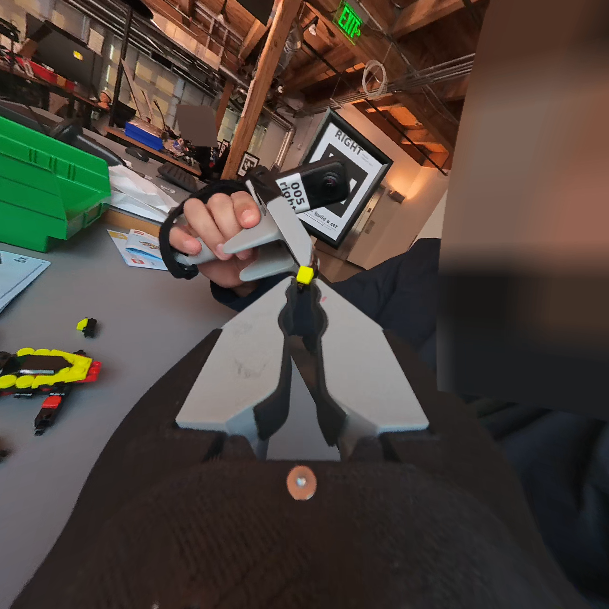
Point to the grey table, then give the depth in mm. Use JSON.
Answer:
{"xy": [138, 316], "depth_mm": 289}

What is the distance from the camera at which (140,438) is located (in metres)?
0.06

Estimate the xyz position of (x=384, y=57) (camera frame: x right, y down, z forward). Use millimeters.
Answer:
(1058, -3253, 3362)

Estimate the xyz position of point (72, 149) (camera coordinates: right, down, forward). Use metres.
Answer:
(-0.369, -0.247, 0.407)

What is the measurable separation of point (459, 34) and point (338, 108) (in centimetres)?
245.7

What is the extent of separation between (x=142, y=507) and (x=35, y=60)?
6.24 metres

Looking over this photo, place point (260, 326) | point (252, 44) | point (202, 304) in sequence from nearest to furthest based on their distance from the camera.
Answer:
point (260, 326), point (202, 304), point (252, 44)

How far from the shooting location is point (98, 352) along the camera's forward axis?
223 millimetres

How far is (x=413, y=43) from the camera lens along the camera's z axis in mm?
3296

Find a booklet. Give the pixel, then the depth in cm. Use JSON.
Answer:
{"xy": [141, 247], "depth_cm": 42.5}

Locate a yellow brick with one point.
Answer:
(304, 274)

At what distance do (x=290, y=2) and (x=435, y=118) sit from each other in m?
2.50

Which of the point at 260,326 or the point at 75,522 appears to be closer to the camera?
the point at 75,522

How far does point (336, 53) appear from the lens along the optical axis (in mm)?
3987

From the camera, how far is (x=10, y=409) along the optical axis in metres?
0.16

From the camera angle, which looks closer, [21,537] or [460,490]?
[460,490]

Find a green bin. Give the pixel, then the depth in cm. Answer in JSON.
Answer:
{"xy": [42, 187], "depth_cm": 27.1}

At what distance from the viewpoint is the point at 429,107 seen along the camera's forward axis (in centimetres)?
383.3

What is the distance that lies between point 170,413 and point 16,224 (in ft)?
1.24

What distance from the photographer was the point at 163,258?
0.23 meters

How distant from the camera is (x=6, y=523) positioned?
0.393ft
